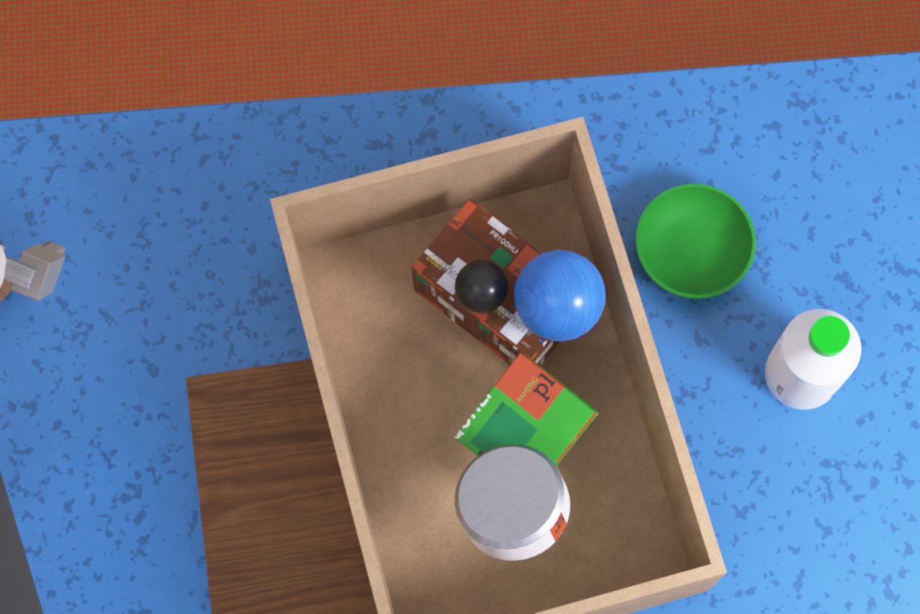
1. farther from camera: the box near [527, 413] or the spot at [666, 66]?
A) the box near [527, 413]
B) the spot at [666, 66]
B
2. If you measured straight from the bottle near [812, 359] to the ball near [481, 286] with a ruler, what would you get?
A) 0.27 m
B) 0.15 m
A
3. Length of the straight line joining the box near [527, 413] and the can near [512, 502]?
A) 0.18 m
B) 0.08 m
B
4. Give the depth of the bottle near [812, 359] relative to the camera.
A) 2.13 m
B) 1.41 m
C) 0.93 m
B
5. How far does the spot at [727, 380] sit from the spot at [120, 498]?
A) 0.52 m
B) 0.33 m
A
